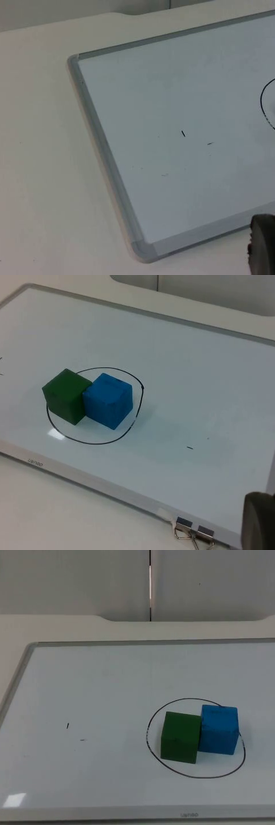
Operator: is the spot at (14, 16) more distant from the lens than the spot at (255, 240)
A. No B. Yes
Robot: B.
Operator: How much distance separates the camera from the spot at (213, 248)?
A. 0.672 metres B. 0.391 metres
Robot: B.
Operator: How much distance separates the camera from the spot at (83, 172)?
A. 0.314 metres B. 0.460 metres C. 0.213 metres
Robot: B.
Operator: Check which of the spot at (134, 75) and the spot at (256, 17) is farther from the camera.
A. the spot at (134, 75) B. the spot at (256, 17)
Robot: B.
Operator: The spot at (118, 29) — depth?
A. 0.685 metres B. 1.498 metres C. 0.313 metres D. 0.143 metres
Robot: A.
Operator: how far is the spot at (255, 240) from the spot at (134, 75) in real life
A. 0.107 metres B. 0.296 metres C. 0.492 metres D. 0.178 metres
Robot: C.
